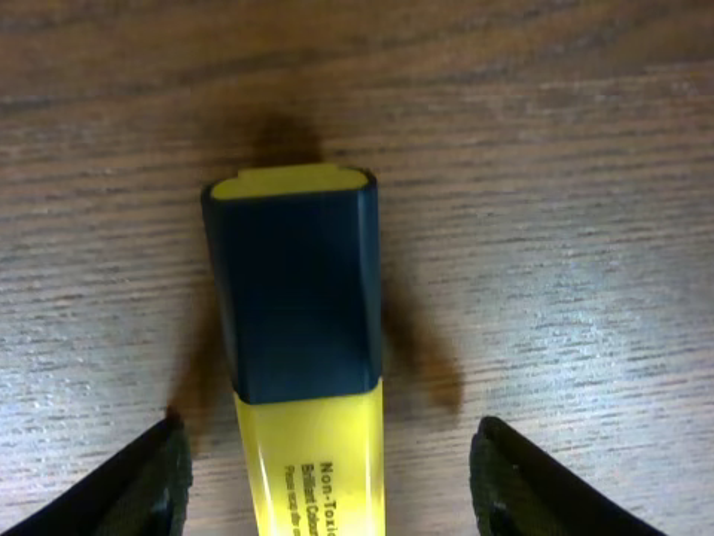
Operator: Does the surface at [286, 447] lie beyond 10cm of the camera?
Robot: nope
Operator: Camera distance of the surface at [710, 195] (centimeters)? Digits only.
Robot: 9.0
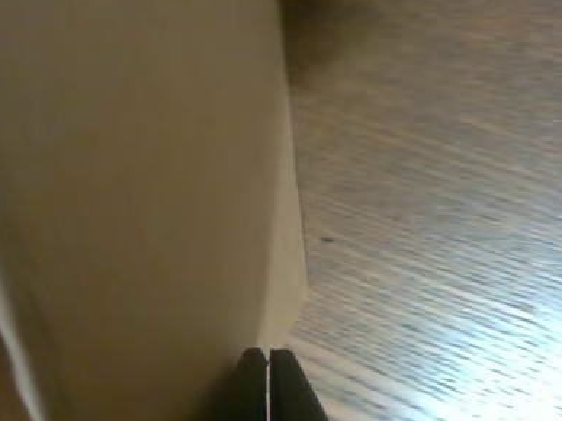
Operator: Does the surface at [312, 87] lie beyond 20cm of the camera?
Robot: nope
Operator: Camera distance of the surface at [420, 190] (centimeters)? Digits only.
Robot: 13.3
